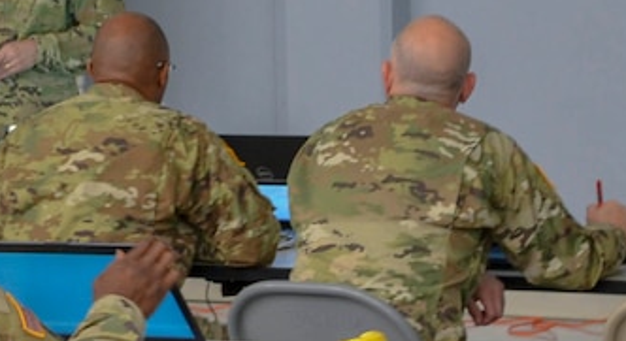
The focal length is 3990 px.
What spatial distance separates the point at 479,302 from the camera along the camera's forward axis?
800 cm

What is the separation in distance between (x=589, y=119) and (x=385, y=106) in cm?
672

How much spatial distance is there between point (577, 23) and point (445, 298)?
271 inches

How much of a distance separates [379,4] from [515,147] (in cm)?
670

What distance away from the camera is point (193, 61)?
50.4 feet

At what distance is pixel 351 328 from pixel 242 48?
804 cm

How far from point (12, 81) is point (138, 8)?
3.61m

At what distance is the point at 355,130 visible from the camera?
25.8 ft

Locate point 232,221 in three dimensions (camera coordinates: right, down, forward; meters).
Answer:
(-0.17, 0.11, 8.40)

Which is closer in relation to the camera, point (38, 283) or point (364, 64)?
point (38, 283)

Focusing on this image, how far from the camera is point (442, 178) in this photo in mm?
7665

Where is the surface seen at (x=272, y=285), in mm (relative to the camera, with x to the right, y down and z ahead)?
(-73, 208, 7228)

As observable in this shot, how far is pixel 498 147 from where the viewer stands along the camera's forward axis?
7.79 meters

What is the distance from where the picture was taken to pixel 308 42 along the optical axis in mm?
14656

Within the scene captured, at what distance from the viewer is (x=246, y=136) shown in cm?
1364

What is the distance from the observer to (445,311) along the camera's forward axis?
773 cm

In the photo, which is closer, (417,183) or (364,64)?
(417,183)

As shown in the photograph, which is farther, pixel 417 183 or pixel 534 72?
pixel 534 72

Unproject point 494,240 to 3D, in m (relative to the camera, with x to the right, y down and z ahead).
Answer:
(0.36, 0.14, 7.98)

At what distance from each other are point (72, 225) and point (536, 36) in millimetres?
6481

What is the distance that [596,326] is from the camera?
1393 cm
